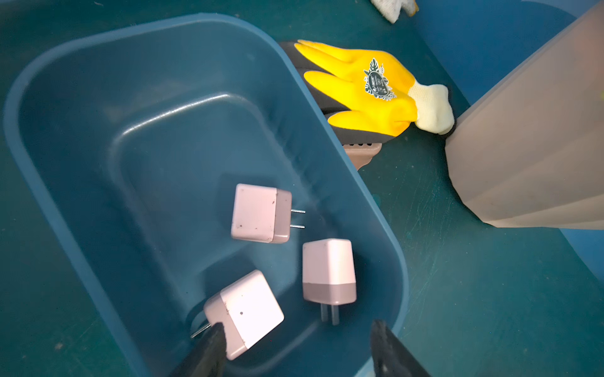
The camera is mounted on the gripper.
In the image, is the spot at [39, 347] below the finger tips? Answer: Yes.
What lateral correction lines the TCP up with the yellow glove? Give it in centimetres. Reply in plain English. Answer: The sideways correction needed to align the end effector with the yellow glove is 5.8 cm right.
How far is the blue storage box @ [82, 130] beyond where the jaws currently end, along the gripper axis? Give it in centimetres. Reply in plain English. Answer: Looking down the gripper's axis, the fingertips are behind the blue storage box by 8.0 cm.
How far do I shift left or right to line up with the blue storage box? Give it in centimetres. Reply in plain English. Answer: The sideways correction needed to align the end effector with the blue storage box is 14.2 cm left.
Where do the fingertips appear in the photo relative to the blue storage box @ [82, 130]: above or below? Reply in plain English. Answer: In the photo, the fingertips are below the blue storage box @ [82, 130].
